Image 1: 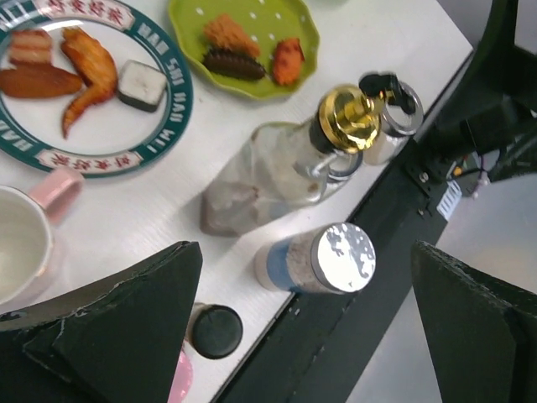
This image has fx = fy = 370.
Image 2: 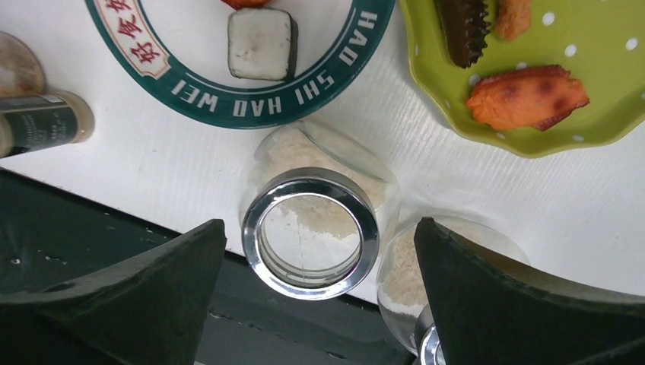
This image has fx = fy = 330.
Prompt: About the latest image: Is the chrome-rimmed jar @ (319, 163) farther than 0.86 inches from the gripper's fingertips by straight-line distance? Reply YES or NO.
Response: YES

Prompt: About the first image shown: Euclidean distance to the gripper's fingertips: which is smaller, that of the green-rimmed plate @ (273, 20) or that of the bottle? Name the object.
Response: the bottle

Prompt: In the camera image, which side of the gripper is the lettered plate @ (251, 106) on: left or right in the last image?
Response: left

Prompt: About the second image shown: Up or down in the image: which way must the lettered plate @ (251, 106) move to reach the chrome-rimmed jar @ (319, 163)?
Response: down

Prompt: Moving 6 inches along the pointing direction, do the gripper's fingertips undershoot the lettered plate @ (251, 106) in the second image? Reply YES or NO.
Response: NO

